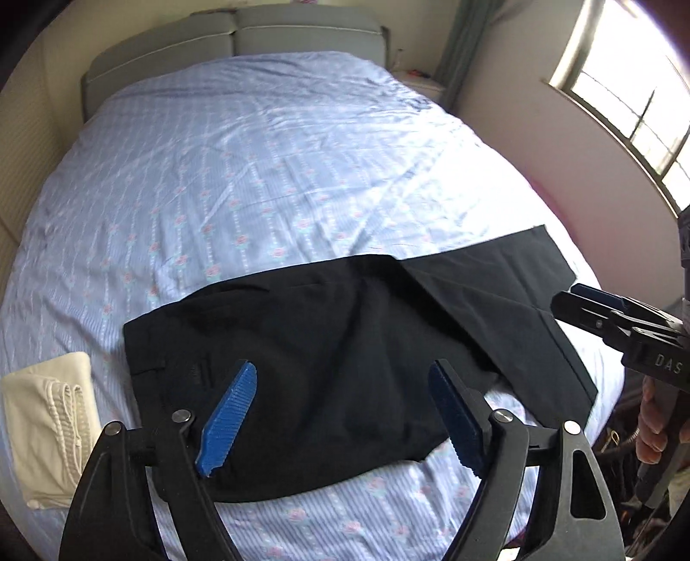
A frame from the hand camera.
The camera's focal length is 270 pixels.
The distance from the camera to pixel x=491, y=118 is one hundred thirty-two centimetres.
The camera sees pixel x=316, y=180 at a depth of forty-eight centimetres.
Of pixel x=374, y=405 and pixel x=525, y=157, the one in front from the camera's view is pixel x=374, y=405.
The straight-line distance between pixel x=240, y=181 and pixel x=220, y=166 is eight centimetres.
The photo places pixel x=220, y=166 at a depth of forty-seven centimetres.
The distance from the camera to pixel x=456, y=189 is fifty-five centimetres.
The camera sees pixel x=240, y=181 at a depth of forty-five centimetres.
